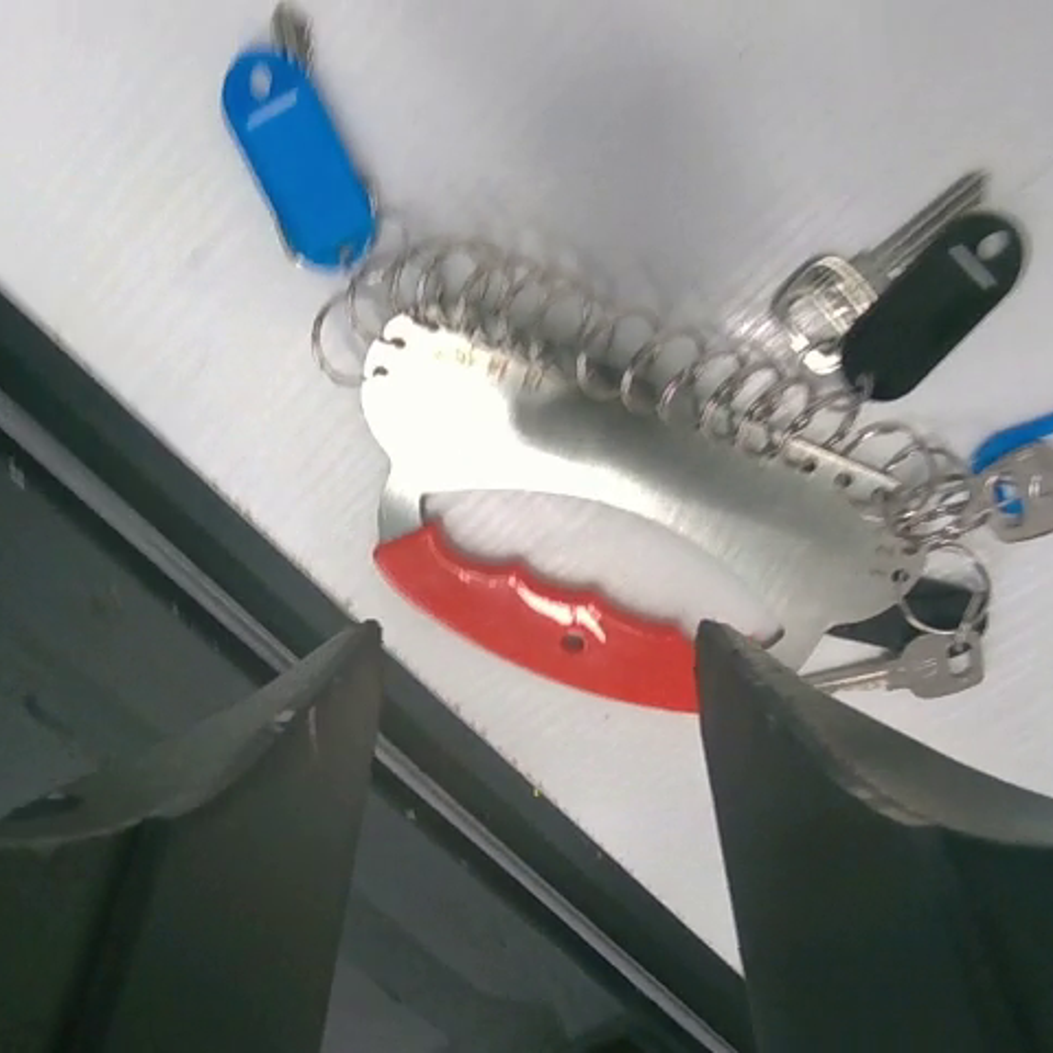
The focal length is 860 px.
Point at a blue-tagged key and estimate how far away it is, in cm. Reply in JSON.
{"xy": [297, 154], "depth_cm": 19.1}
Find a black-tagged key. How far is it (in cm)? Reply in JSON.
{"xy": [926, 275], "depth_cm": 19.1}
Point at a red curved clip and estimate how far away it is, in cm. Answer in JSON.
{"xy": [542, 626], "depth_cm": 23.5}
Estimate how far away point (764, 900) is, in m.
0.102
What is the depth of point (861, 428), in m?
0.211
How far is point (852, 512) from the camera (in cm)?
21.9
